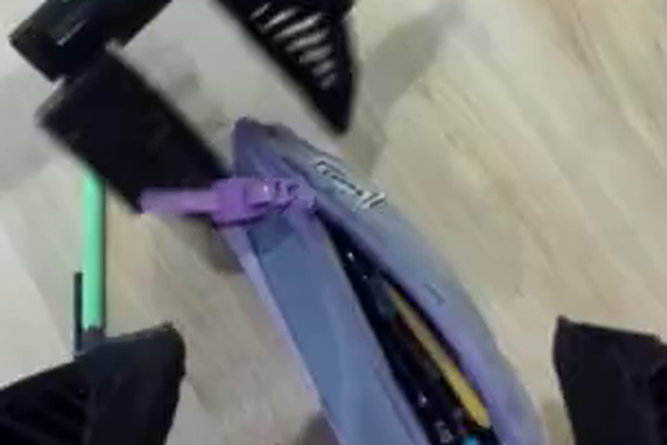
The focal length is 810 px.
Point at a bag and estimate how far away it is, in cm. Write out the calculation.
Location: (428, 406)
Edge pixels: (306, 373), (442, 261)
Size in the image = sqrt((442 - 306)**2 + (373 - 261)**2) = 176 px
Real size ~ 7.4 cm
Distance from the camera = focal length * real size / size in the image = 810 * 7.4 / 176 = 34.1 cm
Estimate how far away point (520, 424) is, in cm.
32.0
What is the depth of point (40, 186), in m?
0.45
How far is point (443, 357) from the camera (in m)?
0.34
